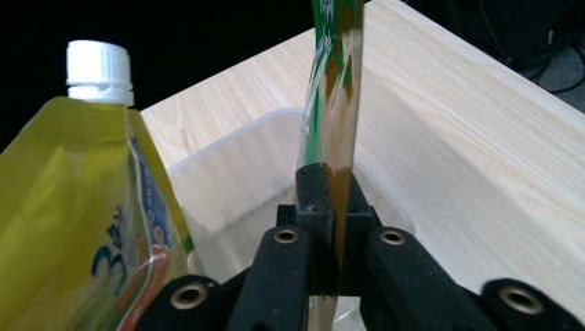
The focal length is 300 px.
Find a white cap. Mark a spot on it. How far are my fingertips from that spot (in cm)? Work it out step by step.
Where the fingertips would meet: pixel (315, 188), depth ≈ 11.2 cm
White cap: pixel (98, 59), depth ≈ 10.7 cm
Ahead = object depth − fingertip depth = 10.7 − 11.2 = -0.5 cm
Right of the fingertips ≈ -7.8 cm
Down from the fingertips ≈ -4.7 cm
Total distance = √(ahead² + right² + down²) = √((-0.5)² + (-7.8)² + (-4.7)²) = 9.1 cm
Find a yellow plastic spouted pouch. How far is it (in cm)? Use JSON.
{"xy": [91, 251], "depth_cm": 9.4}
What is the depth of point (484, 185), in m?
0.262
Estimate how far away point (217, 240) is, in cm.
27.0
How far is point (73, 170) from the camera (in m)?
0.091
